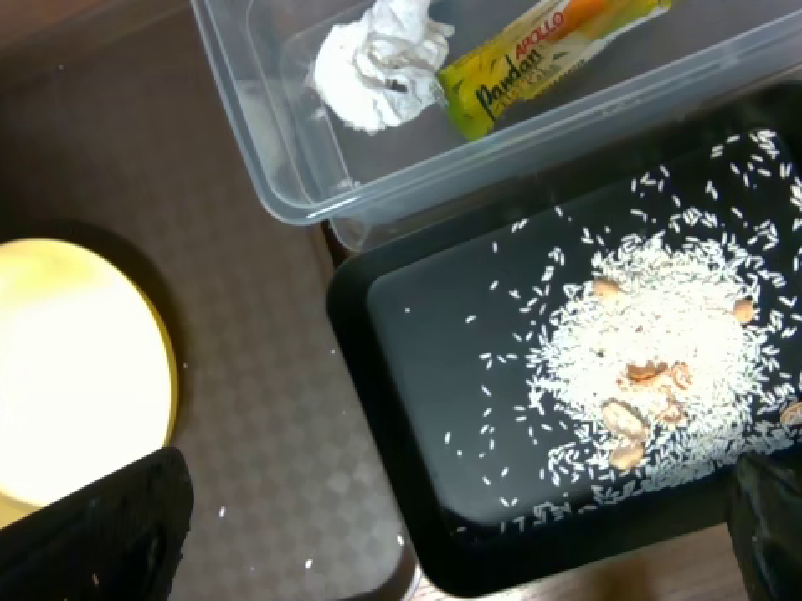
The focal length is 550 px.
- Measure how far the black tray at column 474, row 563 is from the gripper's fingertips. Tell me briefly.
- From the fingertips, the distance to the black tray at column 474, row 563 comes to 0.233m.
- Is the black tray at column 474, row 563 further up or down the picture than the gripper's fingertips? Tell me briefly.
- The black tray at column 474, row 563 is further down in the picture.
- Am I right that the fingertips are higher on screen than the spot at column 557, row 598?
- Yes.
